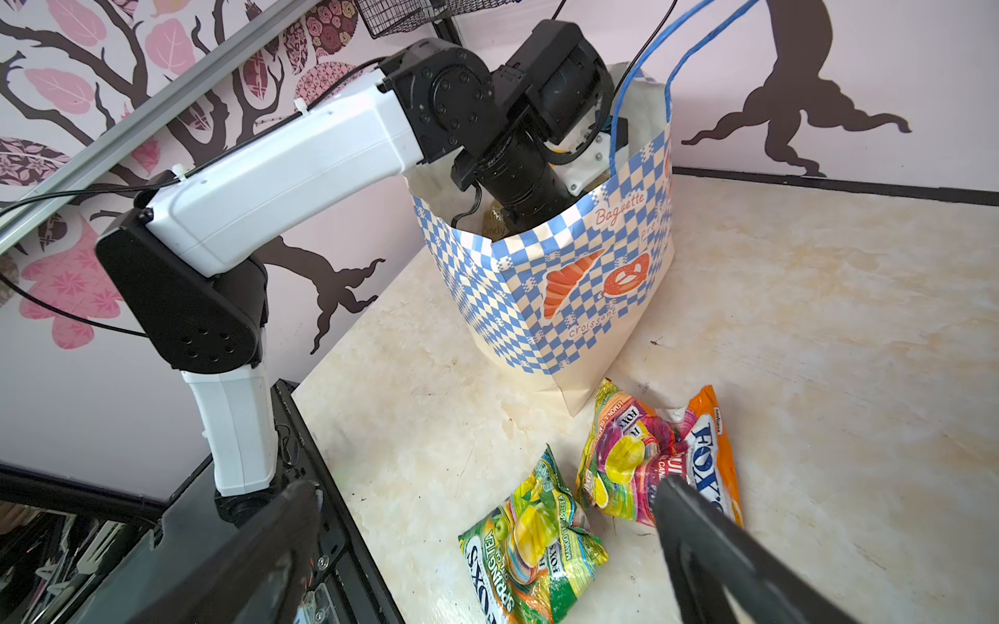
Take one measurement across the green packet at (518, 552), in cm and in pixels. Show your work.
Real span ≈ 12.6 cm
Edge pixels: (471, 578), (586, 516)
Apparent span = √((586 − 471)² + (578 − 516)²) = 131 px
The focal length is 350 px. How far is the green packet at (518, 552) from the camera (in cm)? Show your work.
Depth = focal length × real span ÷ apparent span = 350 × 12.6 ÷ 131 = 33.7 cm
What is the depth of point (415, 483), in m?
0.47
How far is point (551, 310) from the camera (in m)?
0.31
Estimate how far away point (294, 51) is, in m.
0.60
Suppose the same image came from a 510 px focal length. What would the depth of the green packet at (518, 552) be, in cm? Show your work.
Depth = focal length × real span ÷ apparent span = 510 × 12.6 ÷ 131 = 49.1 cm
